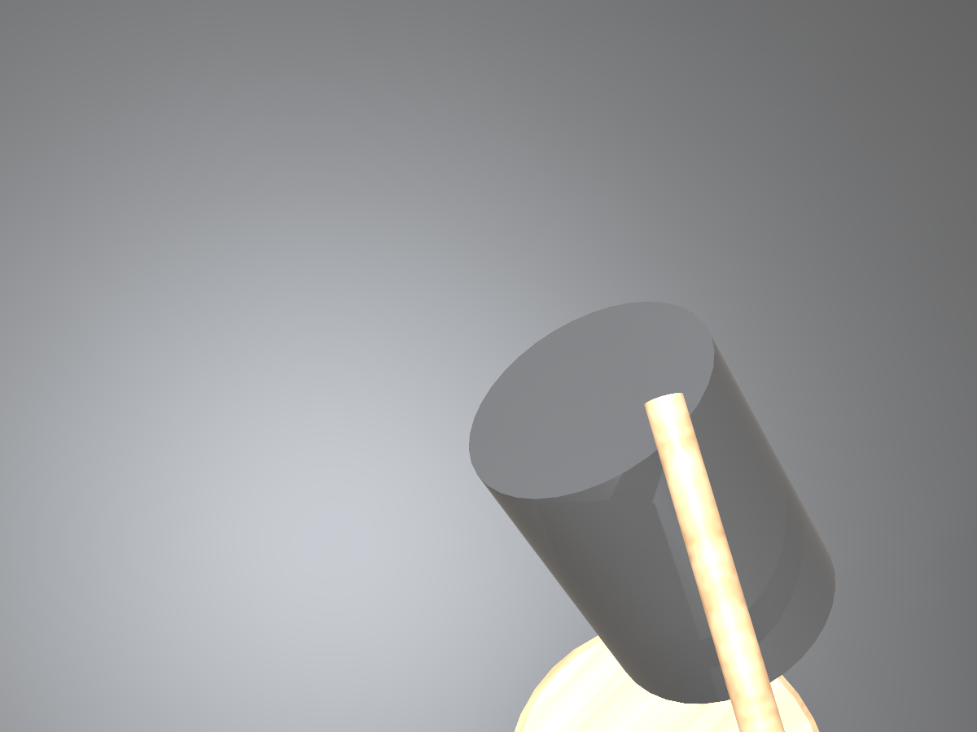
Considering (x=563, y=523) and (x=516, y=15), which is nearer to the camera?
(x=563, y=523)

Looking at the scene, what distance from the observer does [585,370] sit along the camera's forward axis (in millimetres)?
331

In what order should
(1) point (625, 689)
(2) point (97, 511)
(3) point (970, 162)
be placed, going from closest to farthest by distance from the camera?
(1) point (625, 689) < (2) point (97, 511) < (3) point (970, 162)

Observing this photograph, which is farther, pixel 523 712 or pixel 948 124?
pixel 948 124

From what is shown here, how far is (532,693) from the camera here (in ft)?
1.591

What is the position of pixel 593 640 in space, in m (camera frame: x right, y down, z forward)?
(0.045, 0.116, 0.490)

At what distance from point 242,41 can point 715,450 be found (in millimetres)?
402

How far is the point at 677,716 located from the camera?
47.8 centimetres

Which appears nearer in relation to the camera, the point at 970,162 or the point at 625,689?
the point at 625,689

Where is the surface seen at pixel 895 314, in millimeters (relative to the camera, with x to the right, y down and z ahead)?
(191, -24, 545)

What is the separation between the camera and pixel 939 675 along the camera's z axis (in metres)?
0.493

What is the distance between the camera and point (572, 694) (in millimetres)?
481

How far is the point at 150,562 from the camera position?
0.518m

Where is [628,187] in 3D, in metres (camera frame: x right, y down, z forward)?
(0.069, -0.088, 0.570)

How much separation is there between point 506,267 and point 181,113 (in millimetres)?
186

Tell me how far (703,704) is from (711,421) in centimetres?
22.1

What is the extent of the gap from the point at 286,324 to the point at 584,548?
281mm

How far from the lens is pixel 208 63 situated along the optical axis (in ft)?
1.964

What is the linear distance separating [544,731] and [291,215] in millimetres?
271

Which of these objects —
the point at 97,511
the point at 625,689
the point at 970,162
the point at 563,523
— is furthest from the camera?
the point at 970,162

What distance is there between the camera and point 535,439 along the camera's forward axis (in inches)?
12.55

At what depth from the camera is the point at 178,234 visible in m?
0.568
